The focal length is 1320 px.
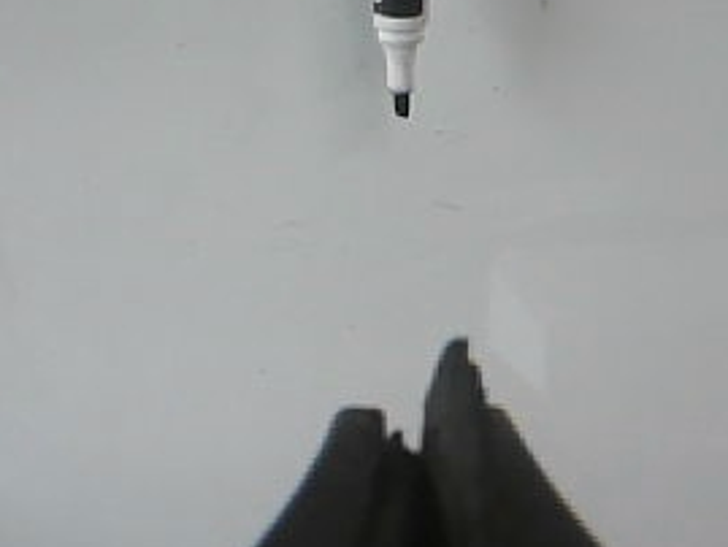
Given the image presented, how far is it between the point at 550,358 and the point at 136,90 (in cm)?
15.7

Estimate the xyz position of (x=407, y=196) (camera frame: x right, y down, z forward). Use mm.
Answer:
(13, -24, 403)

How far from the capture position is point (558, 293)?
420mm

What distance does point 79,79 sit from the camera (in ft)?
1.26

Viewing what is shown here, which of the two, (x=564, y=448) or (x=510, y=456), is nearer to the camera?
(x=510, y=456)

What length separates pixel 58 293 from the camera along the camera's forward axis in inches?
16.53

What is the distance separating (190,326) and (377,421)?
1.006 ft

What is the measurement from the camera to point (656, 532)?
1.543ft

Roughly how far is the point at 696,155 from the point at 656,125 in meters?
0.02

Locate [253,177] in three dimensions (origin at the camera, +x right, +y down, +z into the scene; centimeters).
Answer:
(-3.3, -2.9, 40.0)

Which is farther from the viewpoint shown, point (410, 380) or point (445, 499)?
point (410, 380)

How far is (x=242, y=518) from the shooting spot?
0.46 m

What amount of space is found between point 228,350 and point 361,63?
107mm

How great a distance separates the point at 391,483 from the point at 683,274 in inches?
12.58

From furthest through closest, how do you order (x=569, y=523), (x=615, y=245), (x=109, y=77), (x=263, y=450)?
(x=263, y=450) → (x=615, y=245) → (x=109, y=77) → (x=569, y=523)

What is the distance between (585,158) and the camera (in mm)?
397

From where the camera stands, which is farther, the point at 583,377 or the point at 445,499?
the point at 583,377

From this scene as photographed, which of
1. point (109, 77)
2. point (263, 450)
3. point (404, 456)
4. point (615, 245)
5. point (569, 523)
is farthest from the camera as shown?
point (263, 450)

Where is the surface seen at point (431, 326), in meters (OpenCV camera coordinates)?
(0.022, 0.017, 0.427)

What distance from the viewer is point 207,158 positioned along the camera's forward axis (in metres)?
0.40

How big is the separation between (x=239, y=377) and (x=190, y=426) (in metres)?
0.03

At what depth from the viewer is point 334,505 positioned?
4.12 inches

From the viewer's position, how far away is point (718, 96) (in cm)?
38.7
